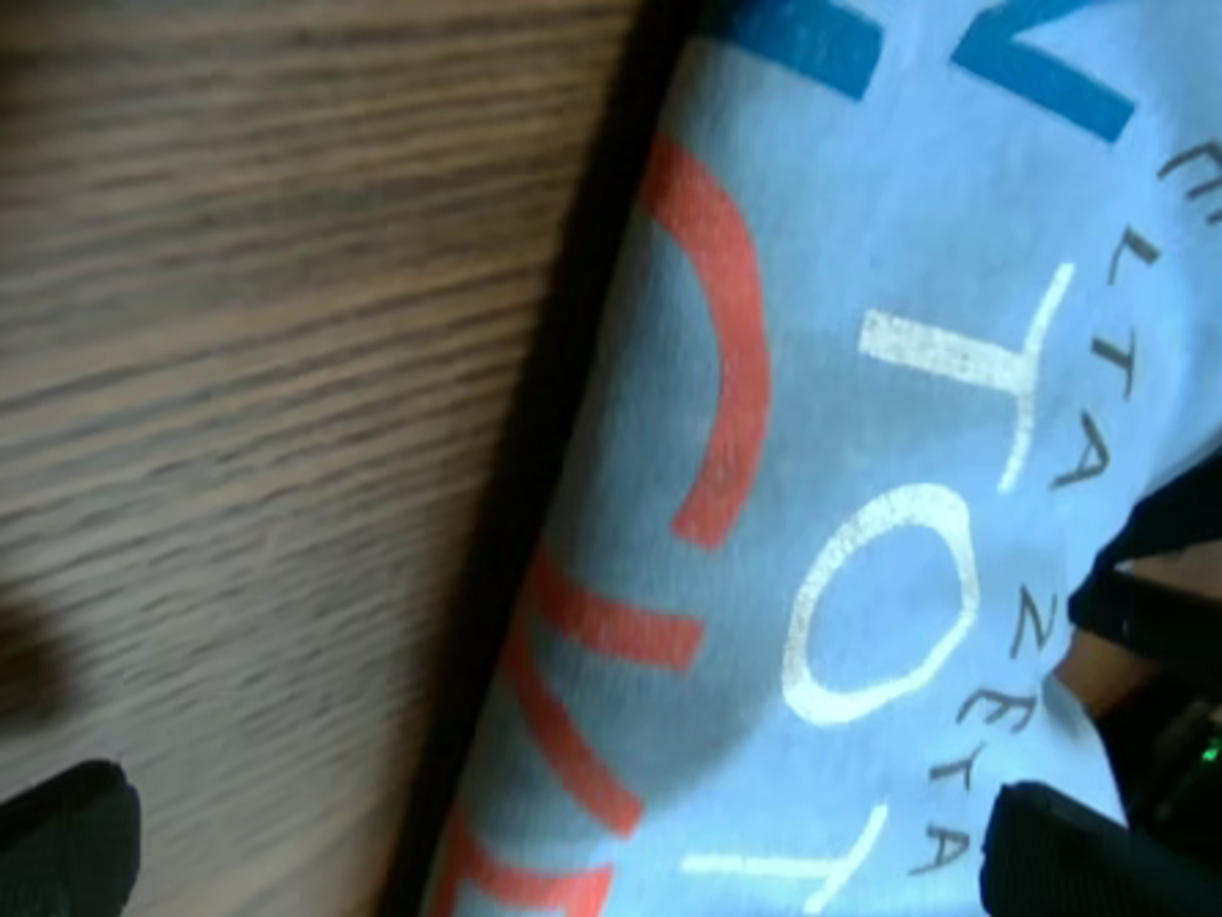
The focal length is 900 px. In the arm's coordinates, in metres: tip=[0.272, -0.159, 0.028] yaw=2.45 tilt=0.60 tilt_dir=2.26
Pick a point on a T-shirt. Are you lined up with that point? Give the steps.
T-shirt: pixel (957, 262)
Where the gripper would land, going straight down: (396, 607)
Offset right in the image ≈ 0.065 m
Offset up in the image ≈ 0.046 m
Image right, in the arm's axes = (cos(yaw), sin(yaw)) = (cos(2.45), sin(2.45)) = (-0.770, 0.638)
Image up, in the arm's axes = (-sin(yaw), cos(yaw)) = (-0.638, -0.770)
Move = offset right × image right + offset up × image up = 0.065 × (-0.770, 0.638) + 0.046 × (-0.638, -0.770) = (-0.079, 0.006) m
Target = tip + move = (0.272, -0.159) + (-0.079, 0.006) = (0.193, -0.153) m
Length of the move = √((-0.079)² + 0.006²) = 0.079 m
Lined up (within 0.02 m)? 0.079 ≥ 0.02, so no
